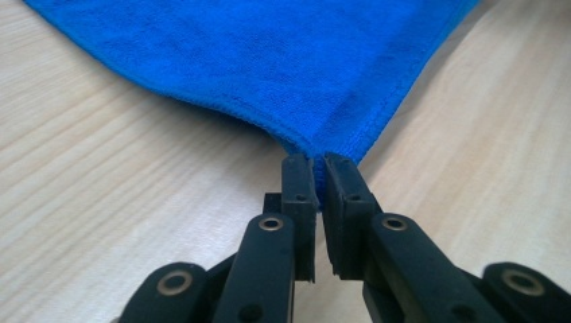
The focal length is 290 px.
Operator: Say how far the surface at (x=298, y=65) is from the surface at (x=222, y=213).
Robot: About 4.0 inches.
Operator: Of the two, the surface at (x=327, y=205) and the surface at (x=298, y=65), which one is farther back?
Robot: The surface at (x=298, y=65).
Operator: What's the z-distance of the surface at (x=129, y=248) from the camera?
Robot: About 5.0 inches.
Operator: Work out how far the surface at (x=342, y=102) is from the surface at (x=129, y=248).
Robot: About 5.2 inches.
Operator: For this image, determine the depth of the surface at (x=342, y=102).
Robot: About 6.7 inches.
Operator: Find the depth of the surface at (x=222, y=213).
Robot: About 5.4 inches.
Operator: Tell me the distance from the camera to the surface at (x=41, y=120).
Robot: About 5.9 inches.
